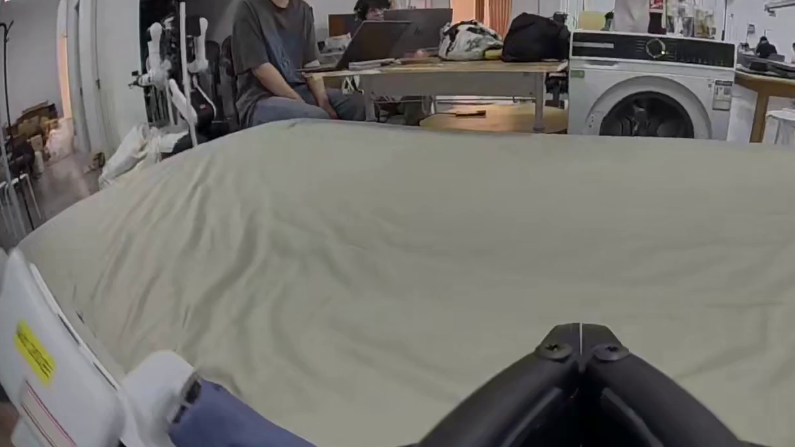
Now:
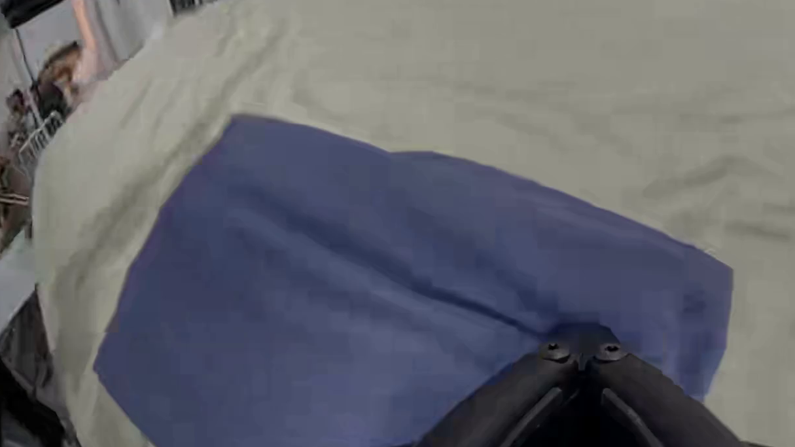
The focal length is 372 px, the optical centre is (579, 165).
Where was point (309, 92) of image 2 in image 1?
[290, 339]
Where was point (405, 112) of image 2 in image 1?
[380, 387]
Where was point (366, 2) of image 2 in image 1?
[333, 222]
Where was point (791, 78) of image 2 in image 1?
[713, 321]
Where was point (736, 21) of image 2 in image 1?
[669, 252]
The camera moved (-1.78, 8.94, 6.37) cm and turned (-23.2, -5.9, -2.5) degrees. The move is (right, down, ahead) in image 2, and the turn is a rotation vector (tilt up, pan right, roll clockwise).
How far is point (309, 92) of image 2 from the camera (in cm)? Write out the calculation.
Match in image 1: (290, 339)
Lens distortion: too large to triangulate
Depth by eye: about 24.1 cm
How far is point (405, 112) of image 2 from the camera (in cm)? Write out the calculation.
Match in image 1: (380, 387)
Lens distortion: too large to triangulate
Depth by eye: about 21.6 cm
